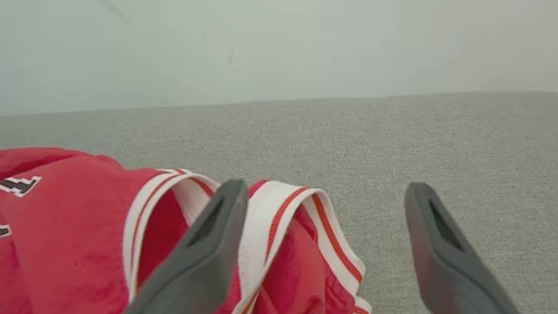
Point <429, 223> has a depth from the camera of 9 cm.
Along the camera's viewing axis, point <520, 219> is 25 cm out.
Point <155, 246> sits 18 cm from the camera.
